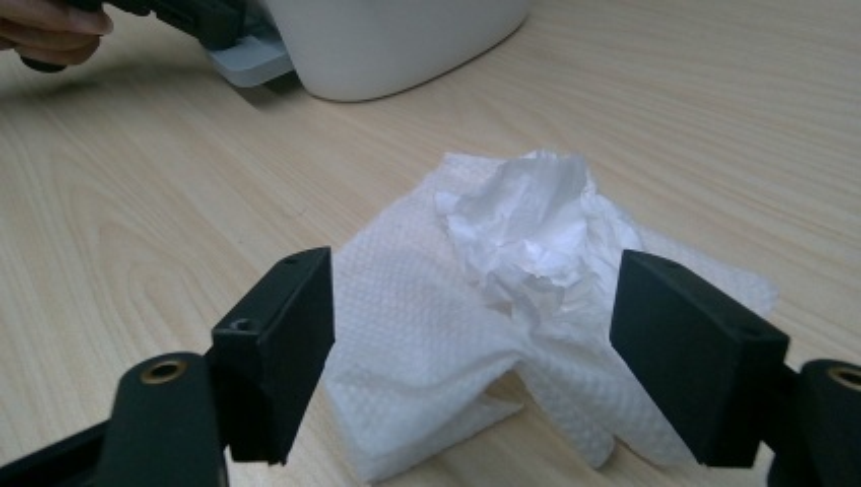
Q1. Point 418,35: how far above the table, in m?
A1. Relative to the table, the height of point 418,35 is 0.031 m.

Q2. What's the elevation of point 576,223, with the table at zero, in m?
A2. Measured up from the table, point 576,223 is at 0.018 m.

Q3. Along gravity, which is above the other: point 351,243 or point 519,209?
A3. Of point 351,243 and point 519,209, point 519,209 is higher.

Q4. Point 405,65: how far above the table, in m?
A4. Relative to the table, the height of point 405,65 is 0.018 m.

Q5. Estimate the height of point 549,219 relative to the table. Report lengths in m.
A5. Measured up from the table, point 549,219 is at 0.020 m.

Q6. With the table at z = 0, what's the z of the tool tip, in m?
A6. The tool tip's height over the table is 0.051 m.

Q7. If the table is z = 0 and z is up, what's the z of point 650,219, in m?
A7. Relative to the table, the height of point 650,219 is 0.000 m.

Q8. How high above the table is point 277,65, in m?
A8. Relative to the table, the height of point 277,65 is 0.025 m.

